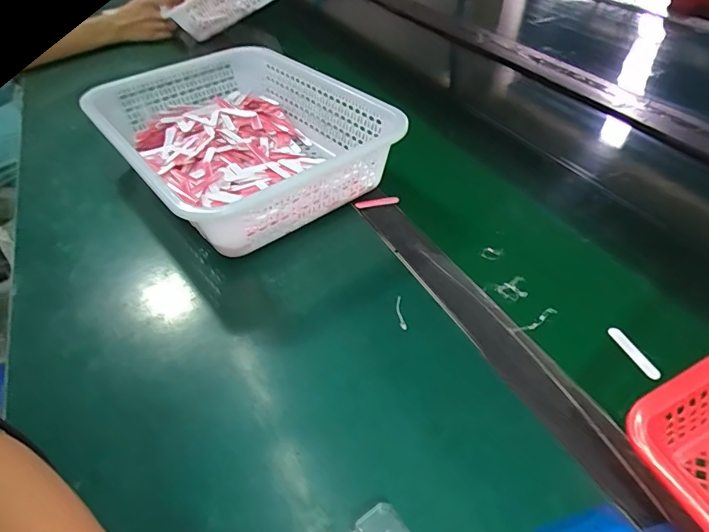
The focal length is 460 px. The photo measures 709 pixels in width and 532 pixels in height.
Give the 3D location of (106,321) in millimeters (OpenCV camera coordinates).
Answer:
(-211, 47, 391)

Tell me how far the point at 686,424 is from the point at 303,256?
1.077 ft

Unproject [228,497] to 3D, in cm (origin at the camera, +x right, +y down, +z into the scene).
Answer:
(-8.0, 14.7, 29.2)

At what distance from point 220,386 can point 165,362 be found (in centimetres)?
5.8

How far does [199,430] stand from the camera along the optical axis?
0.325 m

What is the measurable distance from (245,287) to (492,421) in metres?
0.247

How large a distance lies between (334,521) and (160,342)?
0.202 m

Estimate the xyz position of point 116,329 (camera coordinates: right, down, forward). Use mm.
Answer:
(-200, 53, 385)

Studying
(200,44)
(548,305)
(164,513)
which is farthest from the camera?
(200,44)

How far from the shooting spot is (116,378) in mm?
361

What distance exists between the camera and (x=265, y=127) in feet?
1.951

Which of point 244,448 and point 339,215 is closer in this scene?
point 244,448

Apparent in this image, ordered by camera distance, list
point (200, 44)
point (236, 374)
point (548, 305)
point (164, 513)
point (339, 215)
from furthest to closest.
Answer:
point (200, 44) > point (339, 215) > point (548, 305) > point (236, 374) > point (164, 513)

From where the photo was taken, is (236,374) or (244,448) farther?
(236,374)

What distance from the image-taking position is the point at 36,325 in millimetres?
401

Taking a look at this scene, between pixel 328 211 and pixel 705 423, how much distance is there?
0.357m

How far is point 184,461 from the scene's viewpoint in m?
0.310

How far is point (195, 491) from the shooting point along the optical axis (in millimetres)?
297

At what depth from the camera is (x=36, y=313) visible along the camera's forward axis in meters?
0.413

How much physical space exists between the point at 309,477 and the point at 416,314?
161mm

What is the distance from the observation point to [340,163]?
0.445m

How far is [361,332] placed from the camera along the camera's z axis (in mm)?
386

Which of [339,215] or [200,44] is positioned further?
[200,44]
